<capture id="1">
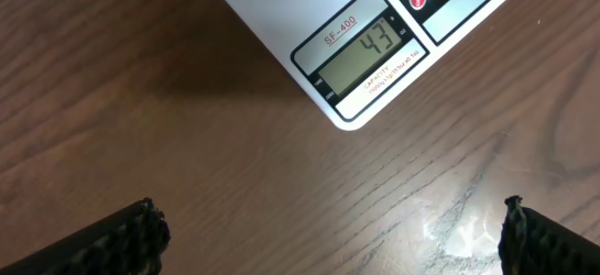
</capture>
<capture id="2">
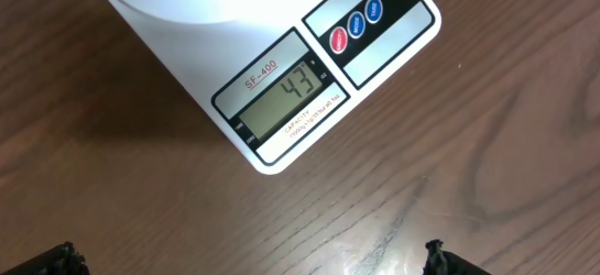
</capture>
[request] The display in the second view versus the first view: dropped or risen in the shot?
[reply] dropped
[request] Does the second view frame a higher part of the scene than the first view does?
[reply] yes
